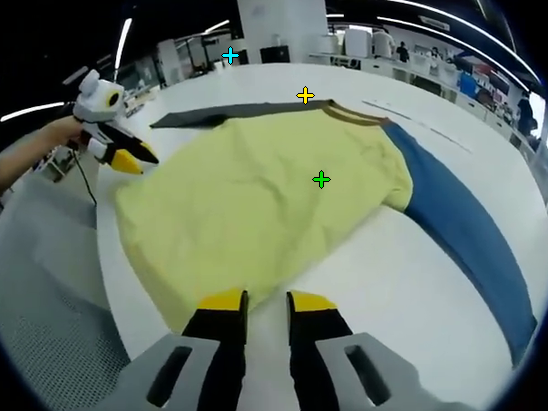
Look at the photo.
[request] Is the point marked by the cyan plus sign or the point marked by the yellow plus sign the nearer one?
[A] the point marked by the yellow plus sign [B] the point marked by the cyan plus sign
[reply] A
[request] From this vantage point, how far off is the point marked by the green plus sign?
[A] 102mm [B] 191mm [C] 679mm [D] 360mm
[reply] B
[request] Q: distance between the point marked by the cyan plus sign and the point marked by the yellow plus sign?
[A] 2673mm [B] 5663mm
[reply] B
